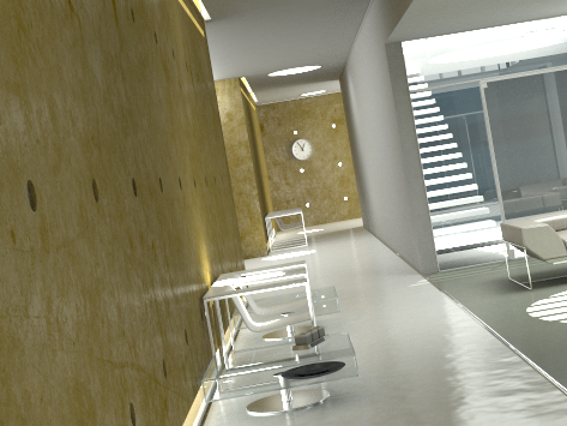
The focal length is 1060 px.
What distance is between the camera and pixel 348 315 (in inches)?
394

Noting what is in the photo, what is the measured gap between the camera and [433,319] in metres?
8.85

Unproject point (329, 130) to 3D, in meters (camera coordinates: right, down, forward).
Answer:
(1.18, -2.13, 27.28)

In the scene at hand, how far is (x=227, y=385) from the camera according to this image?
258 inches

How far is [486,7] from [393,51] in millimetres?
1958

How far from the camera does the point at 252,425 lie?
6.19 m

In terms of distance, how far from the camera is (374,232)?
1998 centimetres

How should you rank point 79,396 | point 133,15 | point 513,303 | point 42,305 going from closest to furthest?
point 42,305, point 79,396, point 133,15, point 513,303

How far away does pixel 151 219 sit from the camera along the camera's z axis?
5653 mm

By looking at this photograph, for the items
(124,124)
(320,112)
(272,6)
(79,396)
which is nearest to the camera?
(79,396)

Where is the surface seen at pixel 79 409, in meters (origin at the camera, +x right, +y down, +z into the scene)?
(-0.64, 0.62, 3.42)

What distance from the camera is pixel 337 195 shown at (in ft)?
89.7

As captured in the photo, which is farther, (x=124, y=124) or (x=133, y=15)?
(x=133, y=15)

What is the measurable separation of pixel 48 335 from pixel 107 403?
73 cm

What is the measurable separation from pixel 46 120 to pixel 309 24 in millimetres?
10642

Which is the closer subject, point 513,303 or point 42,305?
point 42,305

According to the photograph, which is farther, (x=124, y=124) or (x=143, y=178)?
(x=143, y=178)

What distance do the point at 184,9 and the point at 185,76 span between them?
4.07ft

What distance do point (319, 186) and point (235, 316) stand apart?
18.2 meters

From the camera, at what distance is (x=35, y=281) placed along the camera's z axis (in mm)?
3136

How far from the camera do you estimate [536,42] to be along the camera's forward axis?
39.9 feet

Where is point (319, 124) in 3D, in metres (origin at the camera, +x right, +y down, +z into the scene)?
(0.93, -2.29, 27.28)

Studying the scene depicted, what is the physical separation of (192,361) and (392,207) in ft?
29.0
